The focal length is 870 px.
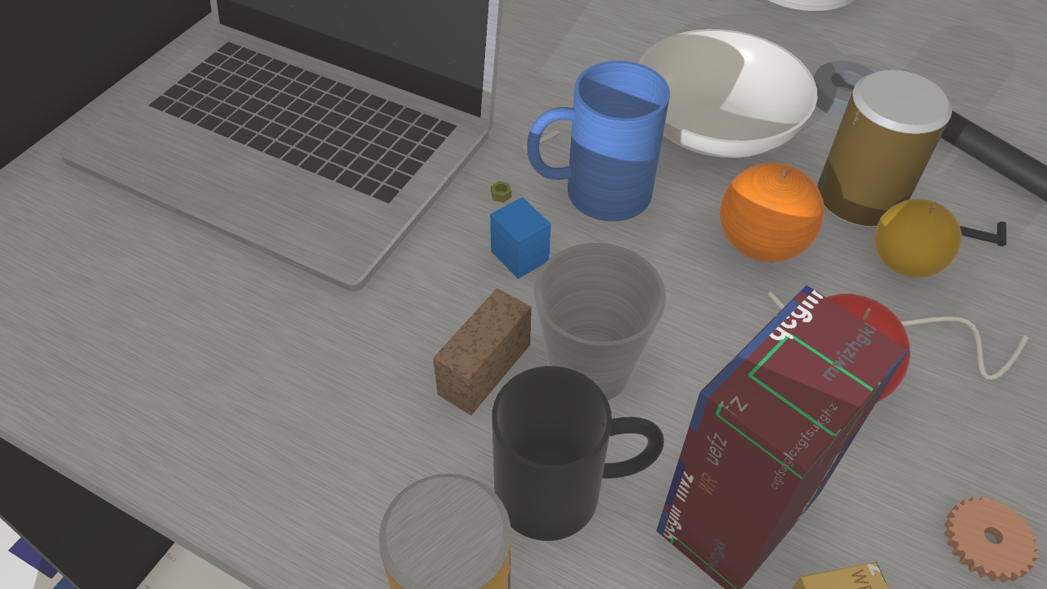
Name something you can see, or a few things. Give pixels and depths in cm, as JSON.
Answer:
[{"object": "bowl", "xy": [731, 92], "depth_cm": 83.4}, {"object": "mug", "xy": [557, 434], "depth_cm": 58.2}]

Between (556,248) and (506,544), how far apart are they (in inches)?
12.90

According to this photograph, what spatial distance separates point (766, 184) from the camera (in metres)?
0.661

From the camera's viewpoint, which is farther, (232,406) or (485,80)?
(485,80)

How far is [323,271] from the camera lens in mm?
681

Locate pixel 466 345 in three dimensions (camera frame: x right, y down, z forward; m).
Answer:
(-0.039, 0.035, 0.593)

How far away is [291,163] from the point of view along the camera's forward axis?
2.477 feet

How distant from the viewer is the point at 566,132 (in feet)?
2.637

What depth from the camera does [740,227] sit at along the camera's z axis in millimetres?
669

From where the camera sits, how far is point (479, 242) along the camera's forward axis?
717mm

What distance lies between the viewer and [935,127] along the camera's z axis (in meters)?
0.650

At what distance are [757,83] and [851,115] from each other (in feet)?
0.542

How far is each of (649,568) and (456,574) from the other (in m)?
0.174

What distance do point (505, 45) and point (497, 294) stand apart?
366mm

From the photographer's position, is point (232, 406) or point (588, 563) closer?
point (588, 563)

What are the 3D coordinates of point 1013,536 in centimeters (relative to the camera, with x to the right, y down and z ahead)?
(31.1, 15.4, 55.3)

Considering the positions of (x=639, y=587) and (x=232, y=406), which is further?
(x=232, y=406)

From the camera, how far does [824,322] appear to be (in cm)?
45.8
